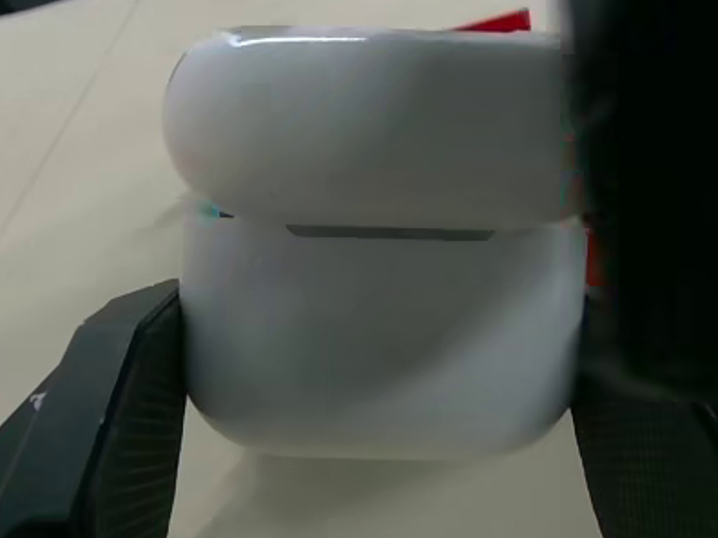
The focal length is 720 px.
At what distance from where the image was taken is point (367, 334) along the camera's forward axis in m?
0.081

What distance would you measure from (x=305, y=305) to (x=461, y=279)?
18 millimetres

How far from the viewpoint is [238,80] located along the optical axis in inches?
2.68

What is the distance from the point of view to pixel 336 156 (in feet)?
0.222

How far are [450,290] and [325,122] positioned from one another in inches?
0.97

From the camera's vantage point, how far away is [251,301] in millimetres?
82

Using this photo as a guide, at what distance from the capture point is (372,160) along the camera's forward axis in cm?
6.8

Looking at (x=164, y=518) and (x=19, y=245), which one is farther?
(x=19, y=245)

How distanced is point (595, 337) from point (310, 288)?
0.034 m

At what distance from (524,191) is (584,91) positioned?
11 mm

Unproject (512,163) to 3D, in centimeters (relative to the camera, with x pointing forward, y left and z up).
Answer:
(6.7, -1.4, 1.0)

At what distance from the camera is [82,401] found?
6.6 centimetres

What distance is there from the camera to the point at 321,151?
6.8cm

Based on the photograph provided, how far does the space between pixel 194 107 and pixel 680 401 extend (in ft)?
0.183

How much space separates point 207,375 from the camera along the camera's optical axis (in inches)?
3.36

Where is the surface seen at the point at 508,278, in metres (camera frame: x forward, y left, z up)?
(0.080, -0.016, -0.001)

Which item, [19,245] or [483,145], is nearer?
[483,145]

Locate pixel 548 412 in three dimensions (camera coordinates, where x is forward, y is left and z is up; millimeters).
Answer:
(84, -22, -17)

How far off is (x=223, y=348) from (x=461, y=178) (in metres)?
0.035

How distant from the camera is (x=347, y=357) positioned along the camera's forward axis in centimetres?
8.1

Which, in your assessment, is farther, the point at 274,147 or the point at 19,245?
the point at 19,245
